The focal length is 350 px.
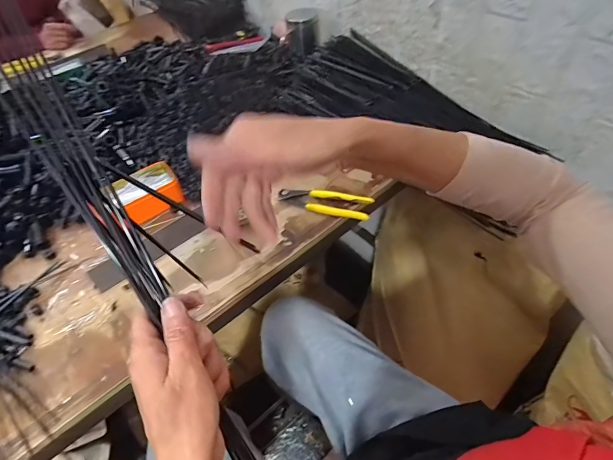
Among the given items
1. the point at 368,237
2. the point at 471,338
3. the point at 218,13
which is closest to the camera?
the point at 471,338

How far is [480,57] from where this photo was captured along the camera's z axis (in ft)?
1.949

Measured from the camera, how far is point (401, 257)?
846mm

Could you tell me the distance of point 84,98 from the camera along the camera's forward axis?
74.3 centimetres

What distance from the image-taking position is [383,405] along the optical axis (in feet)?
1.609

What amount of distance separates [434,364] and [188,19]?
3.747ft

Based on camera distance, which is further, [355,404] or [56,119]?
[56,119]

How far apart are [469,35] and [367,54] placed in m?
0.228

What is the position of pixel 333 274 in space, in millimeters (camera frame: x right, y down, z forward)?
(103, 167, 1323)

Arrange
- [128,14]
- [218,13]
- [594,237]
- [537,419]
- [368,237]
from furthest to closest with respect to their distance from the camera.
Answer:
[128,14] → [368,237] → [218,13] → [537,419] → [594,237]

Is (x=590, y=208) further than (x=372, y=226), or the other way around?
(x=372, y=226)

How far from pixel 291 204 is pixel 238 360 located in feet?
2.540

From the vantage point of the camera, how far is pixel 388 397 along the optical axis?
0.492 m

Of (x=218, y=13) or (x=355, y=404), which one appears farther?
(x=218, y=13)

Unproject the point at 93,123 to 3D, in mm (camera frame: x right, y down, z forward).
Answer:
(-417, -208, 689)

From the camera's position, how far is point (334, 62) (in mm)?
757

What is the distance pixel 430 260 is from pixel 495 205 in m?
0.484

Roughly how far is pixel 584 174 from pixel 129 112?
87.0 cm

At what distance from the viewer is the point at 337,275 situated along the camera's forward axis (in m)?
1.319

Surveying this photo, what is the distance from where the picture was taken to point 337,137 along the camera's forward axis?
285 mm

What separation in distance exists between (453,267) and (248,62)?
0.680 m

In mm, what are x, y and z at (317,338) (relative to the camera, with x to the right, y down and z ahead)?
(16, 165, 534)

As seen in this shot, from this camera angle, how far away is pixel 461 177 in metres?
0.355
